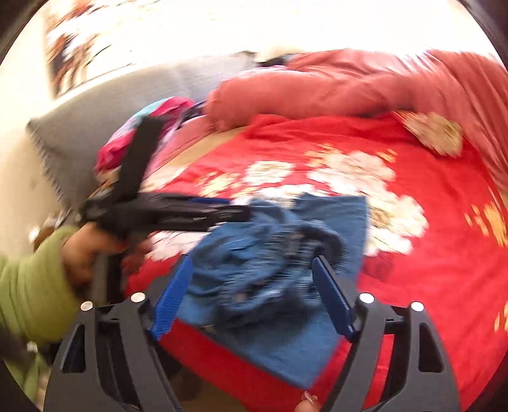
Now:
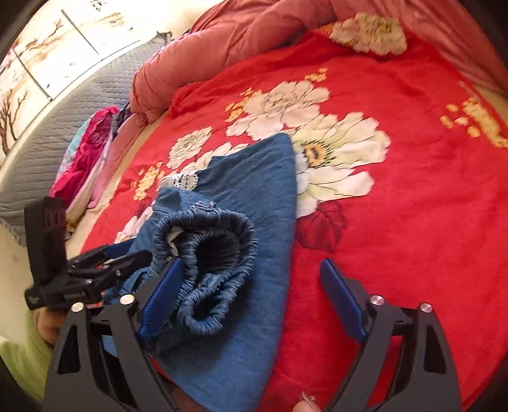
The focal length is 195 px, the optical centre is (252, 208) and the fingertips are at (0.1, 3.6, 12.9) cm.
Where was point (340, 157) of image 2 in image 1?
[394, 225]
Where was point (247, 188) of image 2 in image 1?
[334, 224]
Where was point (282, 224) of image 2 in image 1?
[358, 255]
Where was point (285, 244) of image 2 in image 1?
[358, 268]
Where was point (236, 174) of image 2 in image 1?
[325, 212]
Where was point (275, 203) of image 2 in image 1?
[355, 241]
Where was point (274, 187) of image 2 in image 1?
[356, 230]
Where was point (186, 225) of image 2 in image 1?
[309, 233]
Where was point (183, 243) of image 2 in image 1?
[301, 242]
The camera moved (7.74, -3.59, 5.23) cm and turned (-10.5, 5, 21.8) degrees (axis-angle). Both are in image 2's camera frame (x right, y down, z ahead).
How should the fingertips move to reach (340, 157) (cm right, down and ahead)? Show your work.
In image 1: (394, 225)
Lens distortion: too large to triangulate
Estimated depth ≈ 16.6 cm
Right of the camera ≈ 8.3 cm
Down from the camera ≈ -4.8 cm
Offset = (right, down, depth) - fingertips = (8.3, -4.8, 16.6) - (0.1, 3.6, 12.9) = (8.2, -8.4, 3.7) cm
If I closed now, would that point be between the fingertips? no
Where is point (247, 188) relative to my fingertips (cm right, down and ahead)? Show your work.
In image 1: (334, 224)
Lens distortion: too large to triangulate
Estimated depth ≈ 16.8 cm
Right of the camera = (x - centre x) * depth / focal length = (247 - 252) * 16.8 / 195 = -0.4 cm
Down from the camera = (y - centre y) * depth / focal length = (188 - 208) * 16.8 / 195 = -1.7 cm
Offset = (right, down, depth) - fingertips = (-0.4, -1.7, 16.8) - (0.1, 3.6, 12.9) = (-0.5, -5.3, 3.9) cm
If I closed now, would that point be between the fingertips? no
